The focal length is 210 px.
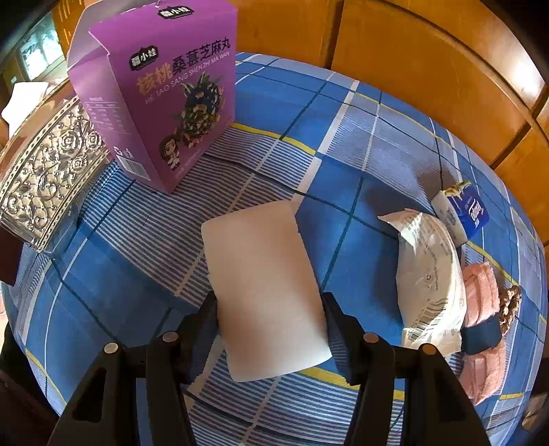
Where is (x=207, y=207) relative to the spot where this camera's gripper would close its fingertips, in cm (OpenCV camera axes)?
(-4.5, -6.0, 1.6)

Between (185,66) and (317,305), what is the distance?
154mm

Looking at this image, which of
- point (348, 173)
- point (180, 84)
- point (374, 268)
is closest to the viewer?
point (180, 84)

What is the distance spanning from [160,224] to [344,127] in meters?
0.20

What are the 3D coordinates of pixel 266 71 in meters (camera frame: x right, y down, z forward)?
(-0.004, -0.237, 0.229)

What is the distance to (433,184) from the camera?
0.17 m

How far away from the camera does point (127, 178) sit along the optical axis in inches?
5.96

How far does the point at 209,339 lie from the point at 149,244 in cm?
8.3

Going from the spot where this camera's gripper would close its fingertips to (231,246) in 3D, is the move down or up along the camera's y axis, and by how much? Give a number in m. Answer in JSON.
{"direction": "up", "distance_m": 0.033}

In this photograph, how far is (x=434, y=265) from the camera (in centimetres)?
10.3

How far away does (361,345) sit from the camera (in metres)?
0.07

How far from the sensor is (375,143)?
0.18 meters

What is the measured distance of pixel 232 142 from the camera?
0.17 m

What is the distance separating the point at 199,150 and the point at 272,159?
0.06 m

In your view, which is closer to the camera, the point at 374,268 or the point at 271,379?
the point at 271,379

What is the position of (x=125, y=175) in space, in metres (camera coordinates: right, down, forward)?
(-0.130, -0.058, 0.152)

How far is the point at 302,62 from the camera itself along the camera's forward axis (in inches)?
10.73

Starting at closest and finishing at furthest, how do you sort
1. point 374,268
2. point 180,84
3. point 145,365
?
point 145,365
point 180,84
point 374,268

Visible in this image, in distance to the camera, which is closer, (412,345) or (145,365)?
(145,365)

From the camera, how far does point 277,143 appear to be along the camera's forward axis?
0.562 ft

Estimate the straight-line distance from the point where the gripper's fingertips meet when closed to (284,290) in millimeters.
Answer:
25

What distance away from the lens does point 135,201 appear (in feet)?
0.47

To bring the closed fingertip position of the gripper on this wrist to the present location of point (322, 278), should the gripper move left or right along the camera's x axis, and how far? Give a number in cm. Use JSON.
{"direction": "right", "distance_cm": 3.3}

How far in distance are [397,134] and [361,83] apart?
0.13 m

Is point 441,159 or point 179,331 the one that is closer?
point 179,331

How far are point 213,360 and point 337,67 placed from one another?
1.393 feet

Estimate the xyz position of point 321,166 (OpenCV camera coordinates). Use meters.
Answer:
(0.044, -0.061, 0.165)
